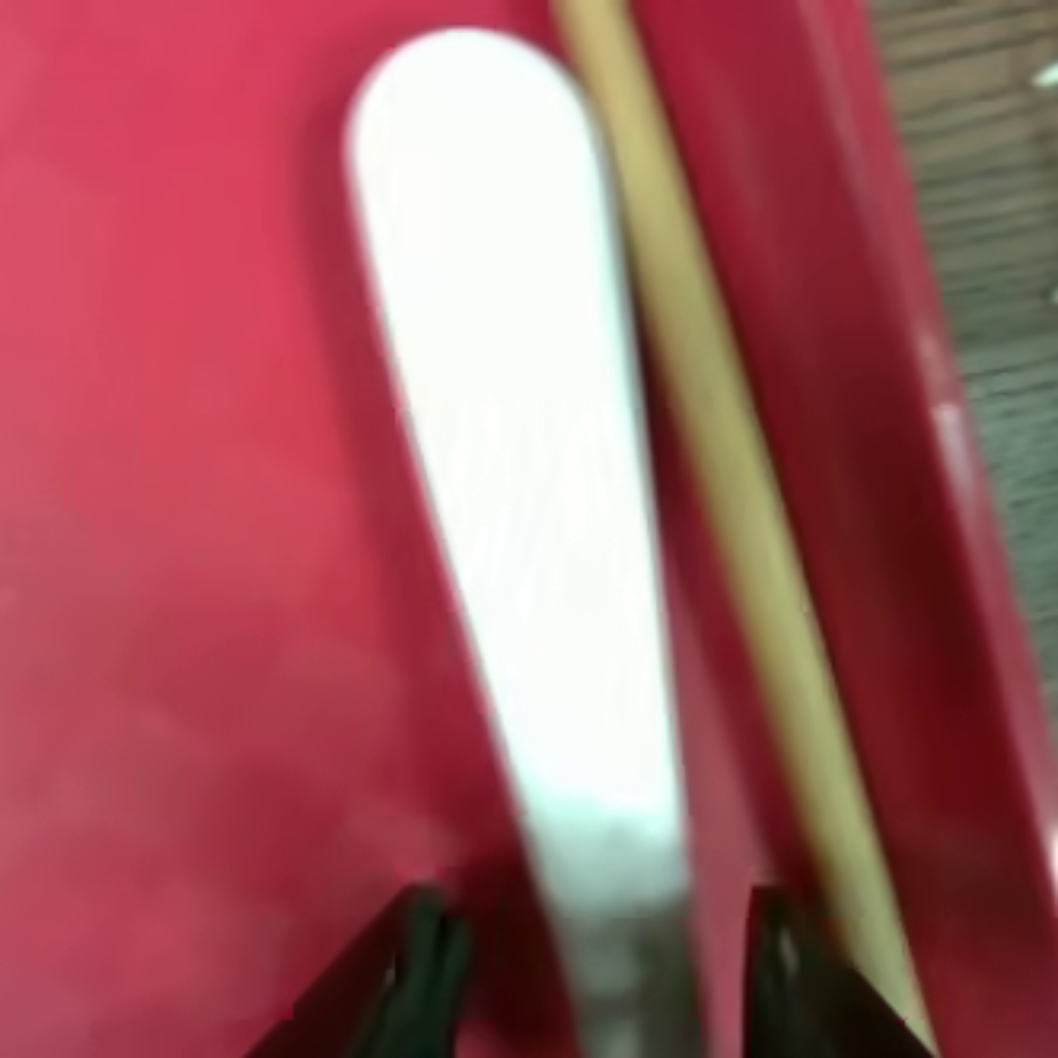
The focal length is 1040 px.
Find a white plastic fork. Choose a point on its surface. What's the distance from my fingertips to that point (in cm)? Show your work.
Where the fingertips would meet: at (589, 941), depth ≈ 9.5 cm
White plastic fork: at (521, 479), depth ≈ 9.1 cm
Ahead = object depth − fingertip depth = 9.1 − 9.5 = -0.4 cm
Right of the fingertips ≈ -0.6 cm
Down from the fingertips ≈ -4.2 cm
Total distance = √(ahead² + right² + down²) = √((-0.4)² + (-0.6)² + (-4.2)²) = 4.3 cm
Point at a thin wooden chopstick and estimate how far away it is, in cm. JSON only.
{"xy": [731, 479], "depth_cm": 9.8}
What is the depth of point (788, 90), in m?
0.09
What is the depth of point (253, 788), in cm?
9.4
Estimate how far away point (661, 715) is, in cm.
9.4
